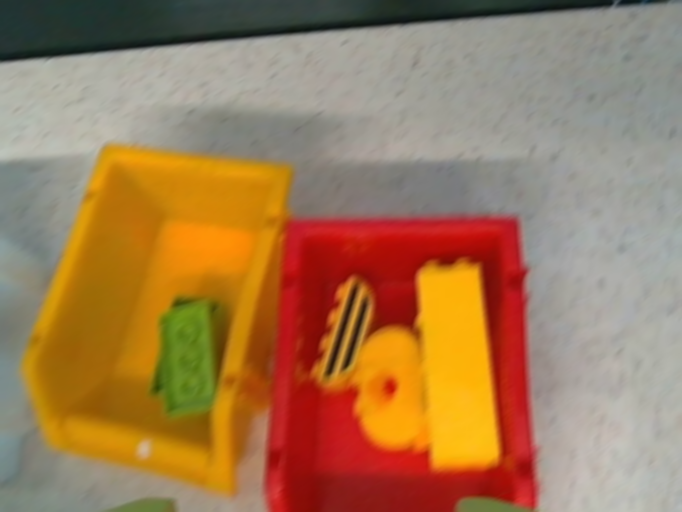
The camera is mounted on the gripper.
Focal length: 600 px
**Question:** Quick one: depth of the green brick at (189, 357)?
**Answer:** 0.346m.

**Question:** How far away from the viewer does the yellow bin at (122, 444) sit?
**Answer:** 0.323m.

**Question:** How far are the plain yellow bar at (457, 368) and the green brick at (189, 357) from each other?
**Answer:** 0.154m.

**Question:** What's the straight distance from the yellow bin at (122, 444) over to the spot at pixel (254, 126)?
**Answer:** 0.240m.

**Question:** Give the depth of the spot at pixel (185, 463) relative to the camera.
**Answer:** 0.315m.

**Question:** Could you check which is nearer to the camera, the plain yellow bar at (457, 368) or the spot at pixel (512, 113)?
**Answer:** The plain yellow bar at (457, 368).

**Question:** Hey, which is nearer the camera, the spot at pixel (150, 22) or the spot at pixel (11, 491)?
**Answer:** The spot at pixel (11, 491).

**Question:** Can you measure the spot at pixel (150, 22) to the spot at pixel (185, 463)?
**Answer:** 0.335m.

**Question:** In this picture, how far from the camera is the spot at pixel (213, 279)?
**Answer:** 0.396m.

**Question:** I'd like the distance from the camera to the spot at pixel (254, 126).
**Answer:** 0.444m.

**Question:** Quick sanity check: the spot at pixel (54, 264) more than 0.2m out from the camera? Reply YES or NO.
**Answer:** YES.

